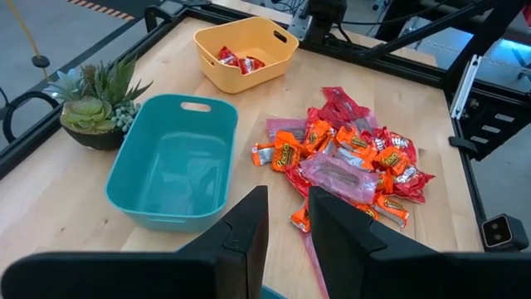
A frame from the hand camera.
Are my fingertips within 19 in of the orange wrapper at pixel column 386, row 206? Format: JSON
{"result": true}

